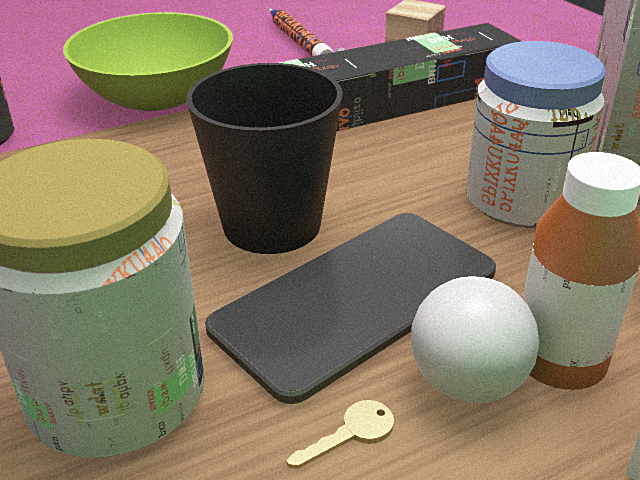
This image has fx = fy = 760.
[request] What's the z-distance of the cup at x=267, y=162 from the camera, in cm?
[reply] ~39.6 centimetres.
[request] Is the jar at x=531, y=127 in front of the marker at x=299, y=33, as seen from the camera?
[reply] Yes.
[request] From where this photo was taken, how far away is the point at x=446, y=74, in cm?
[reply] ~58.1 centimetres.
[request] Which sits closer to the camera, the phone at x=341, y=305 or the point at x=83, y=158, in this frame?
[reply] The point at x=83, y=158.
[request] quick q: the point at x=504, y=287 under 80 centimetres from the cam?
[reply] Yes.
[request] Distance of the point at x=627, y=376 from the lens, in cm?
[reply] ~36.3 centimetres.
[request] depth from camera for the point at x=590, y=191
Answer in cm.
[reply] ~30.4 centimetres.
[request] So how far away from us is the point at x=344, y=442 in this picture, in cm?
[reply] ~33.0 centimetres.
